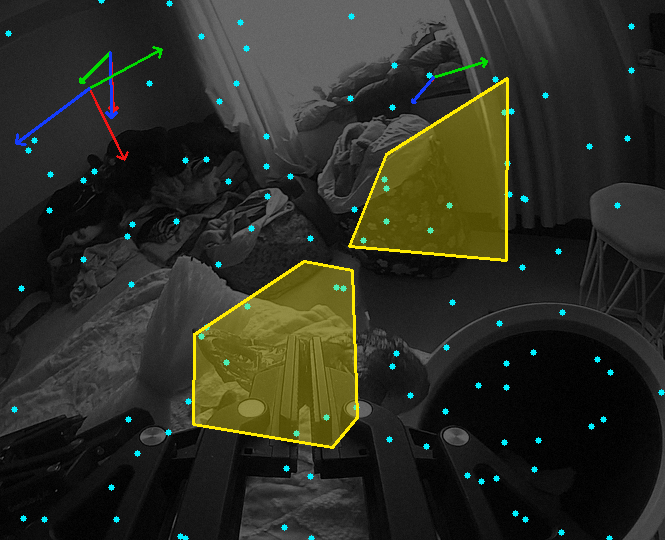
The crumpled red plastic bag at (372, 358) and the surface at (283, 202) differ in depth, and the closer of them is the crumpled red plastic bag at (372, 358).
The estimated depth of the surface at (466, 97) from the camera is 102.5 cm.
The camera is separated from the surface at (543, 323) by 25.4 cm.
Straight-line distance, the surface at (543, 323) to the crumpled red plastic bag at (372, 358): 22.7 cm.
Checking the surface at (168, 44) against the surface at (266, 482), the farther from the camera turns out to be the surface at (168, 44).
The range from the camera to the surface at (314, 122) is 159.5 cm.
